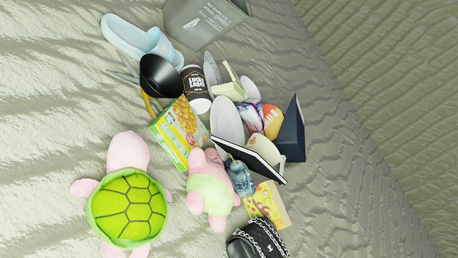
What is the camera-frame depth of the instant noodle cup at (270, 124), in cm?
114.7
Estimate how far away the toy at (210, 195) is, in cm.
76.3
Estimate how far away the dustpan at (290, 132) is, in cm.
111.8
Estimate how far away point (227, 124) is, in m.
0.940
